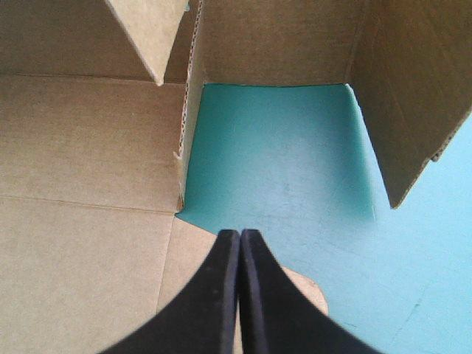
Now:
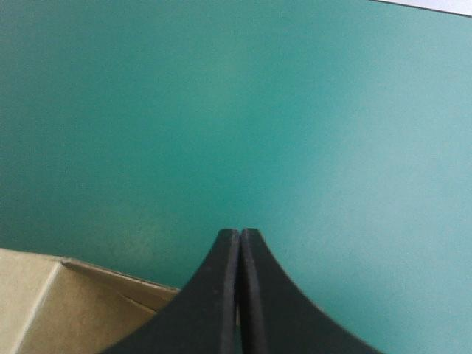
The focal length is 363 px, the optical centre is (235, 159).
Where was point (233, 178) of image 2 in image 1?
out of view
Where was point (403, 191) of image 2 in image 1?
out of view
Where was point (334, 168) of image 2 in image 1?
out of view
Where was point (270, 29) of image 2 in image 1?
out of view
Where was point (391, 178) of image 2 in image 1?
out of view
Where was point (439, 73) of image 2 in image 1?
out of view
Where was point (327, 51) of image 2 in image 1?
out of view
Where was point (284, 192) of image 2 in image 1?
out of view
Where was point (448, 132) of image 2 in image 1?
out of view
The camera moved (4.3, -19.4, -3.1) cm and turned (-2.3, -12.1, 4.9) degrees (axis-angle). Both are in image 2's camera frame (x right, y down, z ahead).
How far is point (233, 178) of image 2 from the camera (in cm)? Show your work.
In image 1: out of view, so can't triangulate
Depth by eye ≈ 32.8 cm
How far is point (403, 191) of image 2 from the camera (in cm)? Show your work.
In image 1: out of view, so can't triangulate
Depth by eye ≈ 28.1 cm
